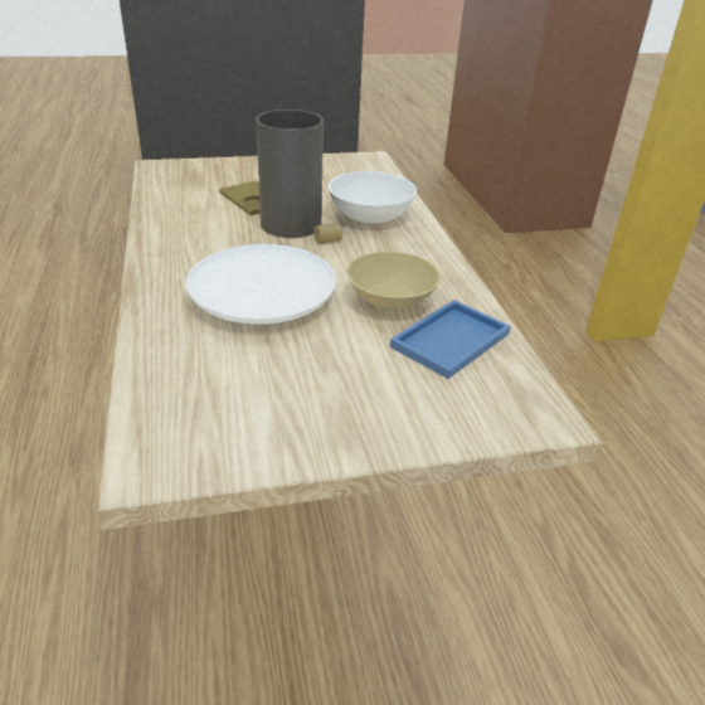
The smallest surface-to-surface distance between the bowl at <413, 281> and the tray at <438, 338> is 21 mm.
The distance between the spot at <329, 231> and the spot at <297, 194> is 73 mm.
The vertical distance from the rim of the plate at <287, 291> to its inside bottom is 21 mm.
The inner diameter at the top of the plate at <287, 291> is 196 mm.
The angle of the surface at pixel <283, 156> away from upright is 0 deg.
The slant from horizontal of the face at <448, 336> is 0 deg.
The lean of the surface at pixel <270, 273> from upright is 90 deg.
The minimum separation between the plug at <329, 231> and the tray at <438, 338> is 237 mm.
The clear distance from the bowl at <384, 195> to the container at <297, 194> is 17 mm.
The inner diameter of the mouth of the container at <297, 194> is 94 mm.
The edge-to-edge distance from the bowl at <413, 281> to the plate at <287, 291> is 18 mm.
